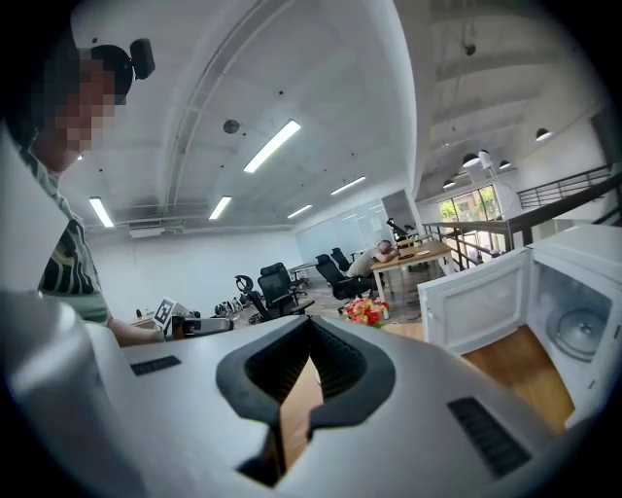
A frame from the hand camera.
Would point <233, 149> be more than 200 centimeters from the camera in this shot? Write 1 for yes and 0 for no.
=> 1
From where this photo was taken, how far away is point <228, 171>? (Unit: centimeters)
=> 311 centimeters
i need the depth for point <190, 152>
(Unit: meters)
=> 2.02 meters
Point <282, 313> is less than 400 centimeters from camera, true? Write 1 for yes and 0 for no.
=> 1
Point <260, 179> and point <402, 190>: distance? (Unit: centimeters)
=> 463 centimeters
